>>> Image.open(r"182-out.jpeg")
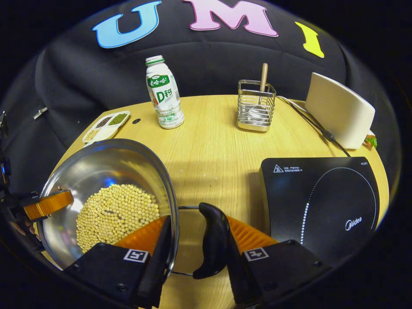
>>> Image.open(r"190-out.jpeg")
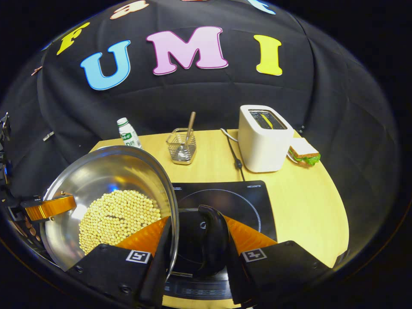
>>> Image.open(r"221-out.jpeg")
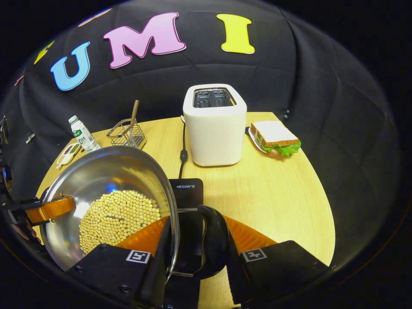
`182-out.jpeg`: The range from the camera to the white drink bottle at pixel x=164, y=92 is 9.7 inches.
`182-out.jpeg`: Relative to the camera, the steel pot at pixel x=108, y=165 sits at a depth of 7.3 inches.
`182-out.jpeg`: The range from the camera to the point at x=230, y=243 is 3.1 inches.
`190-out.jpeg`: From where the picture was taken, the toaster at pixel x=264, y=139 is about 12.5 inches away.
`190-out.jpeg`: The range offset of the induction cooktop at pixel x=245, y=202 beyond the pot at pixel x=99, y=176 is 3.6 inches.
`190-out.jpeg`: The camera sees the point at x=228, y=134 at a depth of 22.9 inches.
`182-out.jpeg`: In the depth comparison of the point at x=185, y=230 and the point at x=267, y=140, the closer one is the point at x=185, y=230.
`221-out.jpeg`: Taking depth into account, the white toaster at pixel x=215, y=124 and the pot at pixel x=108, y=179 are 8.7 inches apart.
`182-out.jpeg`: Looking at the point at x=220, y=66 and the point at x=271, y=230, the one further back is the point at x=220, y=66.
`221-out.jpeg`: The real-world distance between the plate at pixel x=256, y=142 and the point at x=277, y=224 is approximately 9.3 inches.
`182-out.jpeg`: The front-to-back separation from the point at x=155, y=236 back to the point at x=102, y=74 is 11.0 inches.
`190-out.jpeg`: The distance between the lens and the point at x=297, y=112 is 28.5 inches.
